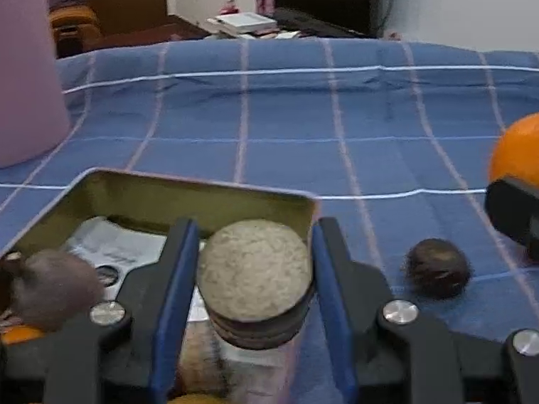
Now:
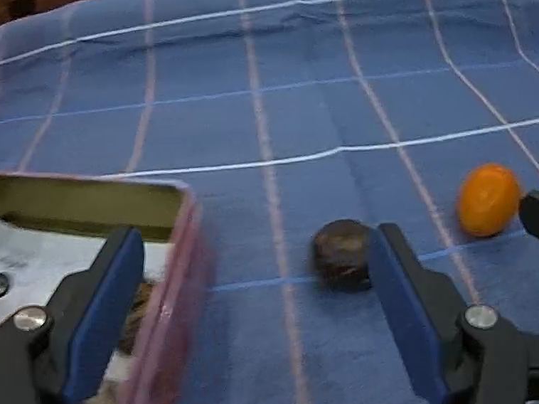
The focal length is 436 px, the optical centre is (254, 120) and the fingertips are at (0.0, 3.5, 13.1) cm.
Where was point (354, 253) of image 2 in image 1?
[446, 262]
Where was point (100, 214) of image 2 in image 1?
[214, 221]
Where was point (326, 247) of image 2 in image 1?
[423, 255]
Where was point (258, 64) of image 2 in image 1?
[342, 117]
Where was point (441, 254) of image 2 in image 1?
[504, 276]
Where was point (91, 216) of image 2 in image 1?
[203, 223]
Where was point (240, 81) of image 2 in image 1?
[326, 130]
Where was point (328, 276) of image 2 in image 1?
[423, 281]
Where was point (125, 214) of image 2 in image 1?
[242, 222]
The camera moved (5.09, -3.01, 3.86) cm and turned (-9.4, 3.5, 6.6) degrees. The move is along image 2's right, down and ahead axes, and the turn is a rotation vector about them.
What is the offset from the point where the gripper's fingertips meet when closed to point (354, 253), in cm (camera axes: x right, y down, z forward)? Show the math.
Same point in image 1: (446, 262)
Lens distortion: too large to triangulate
Estimated depth ≈ 18.4 cm
Right of the camera ≈ 4.4 cm
Down from the camera ≈ 5.9 cm
Offset = (right, down, depth) - fingertips = (4.4, 5.9, 18.4) - (0.0, 3.5, 13.1) = (4.4, 2.4, 5.3) cm
Between the fingers? no
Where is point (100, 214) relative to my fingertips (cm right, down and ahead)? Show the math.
Same point in image 1: (214, 221)
Lens distortion: too large to triangulate
Estimated depth ≈ 22.4 cm
Right of the camera ≈ -8.4 cm
Down from the camera ≈ 5.1 cm
Offset = (right, down, depth) - fingertips = (-8.4, 5.1, 22.4) - (0.0, 3.5, 13.1) = (-8.4, 1.6, 9.3) cm
Between the fingers? no
